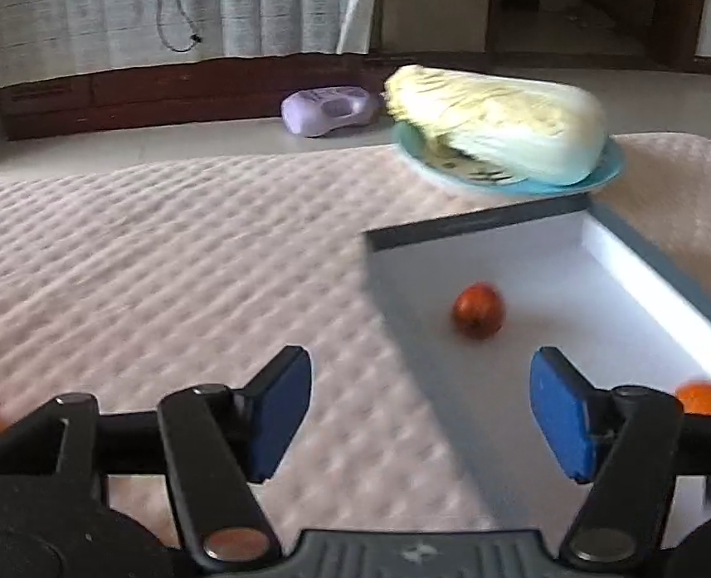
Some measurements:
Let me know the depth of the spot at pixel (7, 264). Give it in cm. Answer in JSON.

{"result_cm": 42.2}

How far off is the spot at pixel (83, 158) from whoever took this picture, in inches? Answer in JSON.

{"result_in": 63.8}

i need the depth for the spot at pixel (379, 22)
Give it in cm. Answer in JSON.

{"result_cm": 199.4}

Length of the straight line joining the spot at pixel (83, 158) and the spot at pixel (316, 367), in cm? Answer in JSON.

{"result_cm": 153.2}

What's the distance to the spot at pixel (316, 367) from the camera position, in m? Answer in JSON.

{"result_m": 0.349}

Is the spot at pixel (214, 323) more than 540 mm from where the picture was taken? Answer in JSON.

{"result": false}

